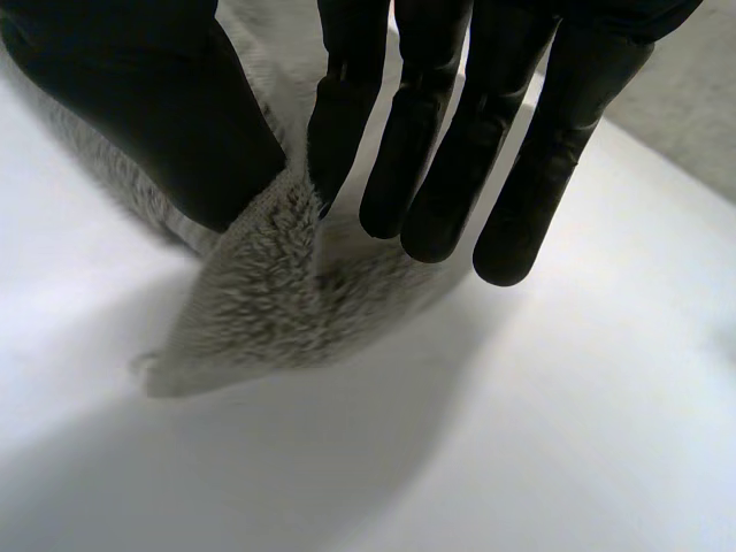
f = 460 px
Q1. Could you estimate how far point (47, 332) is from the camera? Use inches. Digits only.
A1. 4.4

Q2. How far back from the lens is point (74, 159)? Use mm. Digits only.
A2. 150

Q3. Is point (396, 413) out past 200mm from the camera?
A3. No

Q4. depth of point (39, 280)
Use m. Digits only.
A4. 0.119

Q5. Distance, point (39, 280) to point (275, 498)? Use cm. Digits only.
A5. 8.4

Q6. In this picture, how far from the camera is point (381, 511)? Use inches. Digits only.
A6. 4.4

